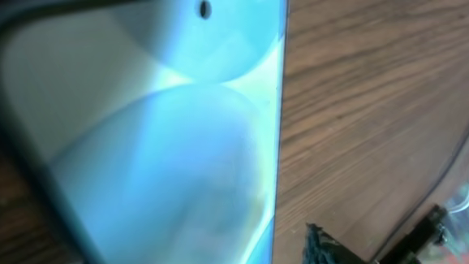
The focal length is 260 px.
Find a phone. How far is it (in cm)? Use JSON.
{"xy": [127, 93], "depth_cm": 6.7}
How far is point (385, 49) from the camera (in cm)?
13.1
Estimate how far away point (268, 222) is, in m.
0.14
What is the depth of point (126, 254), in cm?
7.5
